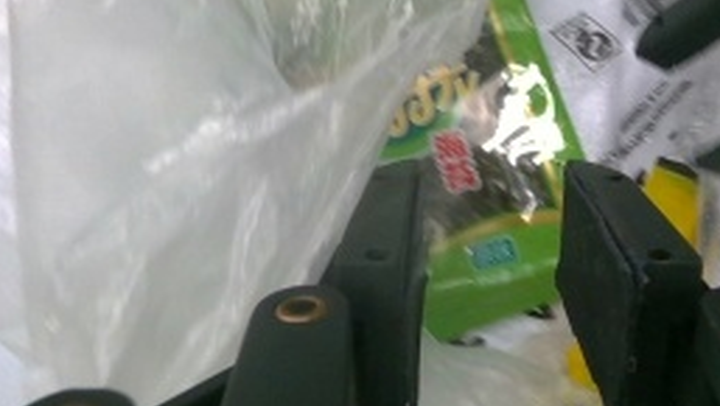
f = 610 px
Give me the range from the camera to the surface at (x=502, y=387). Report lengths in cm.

18 cm

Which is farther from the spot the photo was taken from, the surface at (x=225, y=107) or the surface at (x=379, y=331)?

the surface at (x=225, y=107)

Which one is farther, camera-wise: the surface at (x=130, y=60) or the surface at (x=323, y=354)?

the surface at (x=130, y=60)

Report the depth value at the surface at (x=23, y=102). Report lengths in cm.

21 cm

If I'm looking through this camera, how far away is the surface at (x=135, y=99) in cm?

21 cm

